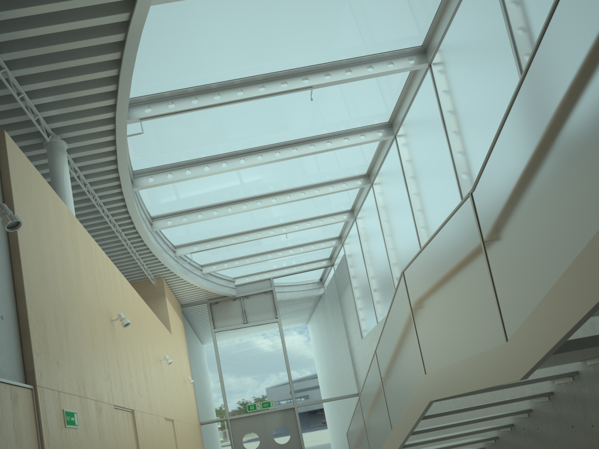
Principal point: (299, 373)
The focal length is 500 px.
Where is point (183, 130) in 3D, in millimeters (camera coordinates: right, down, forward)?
(-1681, -3512, 7194)

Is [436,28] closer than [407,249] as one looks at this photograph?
Yes

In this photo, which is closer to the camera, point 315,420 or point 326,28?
point 326,28

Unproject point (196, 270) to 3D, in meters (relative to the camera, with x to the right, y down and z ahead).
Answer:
(-2.64, -2.62, 12.73)

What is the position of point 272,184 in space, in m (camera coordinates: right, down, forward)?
(-0.51, -3.64, 9.57)

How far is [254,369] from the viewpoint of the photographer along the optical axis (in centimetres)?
1462

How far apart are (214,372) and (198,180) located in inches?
265

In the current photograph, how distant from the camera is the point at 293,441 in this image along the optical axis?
14.5m

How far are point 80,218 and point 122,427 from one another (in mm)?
3971

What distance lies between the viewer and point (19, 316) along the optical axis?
3736 mm

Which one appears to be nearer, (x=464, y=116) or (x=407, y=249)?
(x=464, y=116)

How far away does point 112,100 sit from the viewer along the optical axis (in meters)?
5.51

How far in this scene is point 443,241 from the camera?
3731 millimetres

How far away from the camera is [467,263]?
11.2ft

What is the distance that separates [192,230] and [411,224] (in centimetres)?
481

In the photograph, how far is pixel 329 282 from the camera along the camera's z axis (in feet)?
49.8

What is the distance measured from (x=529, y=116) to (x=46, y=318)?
3.71m

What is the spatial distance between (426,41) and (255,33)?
7.94ft

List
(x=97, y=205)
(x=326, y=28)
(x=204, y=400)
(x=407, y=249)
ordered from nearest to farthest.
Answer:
(x=326, y=28), (x=97, y=205), (x=407, y=249), (x=204, y=400)

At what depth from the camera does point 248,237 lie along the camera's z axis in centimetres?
1158

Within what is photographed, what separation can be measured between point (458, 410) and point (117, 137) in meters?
5.18

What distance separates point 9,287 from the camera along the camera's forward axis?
3.68 metres

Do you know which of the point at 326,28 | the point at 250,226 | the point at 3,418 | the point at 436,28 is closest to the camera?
the point at 3,418
